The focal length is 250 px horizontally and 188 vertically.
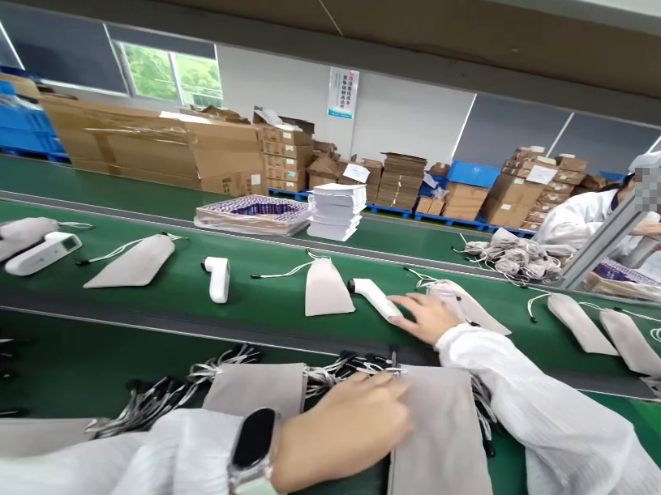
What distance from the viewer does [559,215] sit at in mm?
786

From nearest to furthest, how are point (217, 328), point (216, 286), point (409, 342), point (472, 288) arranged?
point (409, 342) < point (217, 328) < point (216, 286) < point (472, 288)

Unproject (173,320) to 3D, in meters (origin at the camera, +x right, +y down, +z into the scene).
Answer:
(-0.214, 0.140, 0.414)

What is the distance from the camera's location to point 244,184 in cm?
136.6

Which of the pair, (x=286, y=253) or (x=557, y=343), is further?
(x=286, y=253)

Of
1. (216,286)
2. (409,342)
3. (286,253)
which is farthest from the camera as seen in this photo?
(286,253)

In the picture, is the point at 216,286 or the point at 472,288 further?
the point at 472,288

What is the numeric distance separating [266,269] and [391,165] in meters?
2.875

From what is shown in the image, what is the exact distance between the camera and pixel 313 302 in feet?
1.443

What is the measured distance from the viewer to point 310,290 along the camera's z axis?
47.1 centimetres

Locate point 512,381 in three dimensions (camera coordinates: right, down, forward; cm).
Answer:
(18.2, 18.2, 20.8)

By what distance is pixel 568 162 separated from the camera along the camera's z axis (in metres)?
2.385

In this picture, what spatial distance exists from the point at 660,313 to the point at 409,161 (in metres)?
2.819

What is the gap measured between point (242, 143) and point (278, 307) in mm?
1174

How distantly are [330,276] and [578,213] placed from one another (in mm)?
972

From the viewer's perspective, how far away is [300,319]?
1.349ft

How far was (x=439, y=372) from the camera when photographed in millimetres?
258

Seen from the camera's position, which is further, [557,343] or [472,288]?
[472,288]

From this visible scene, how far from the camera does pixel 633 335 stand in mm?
331

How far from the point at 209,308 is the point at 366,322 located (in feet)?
0.810

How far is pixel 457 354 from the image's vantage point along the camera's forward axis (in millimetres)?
254

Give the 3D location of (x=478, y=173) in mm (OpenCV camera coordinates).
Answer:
(1684, -1129, 2649)

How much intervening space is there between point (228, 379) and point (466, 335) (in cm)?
26.0
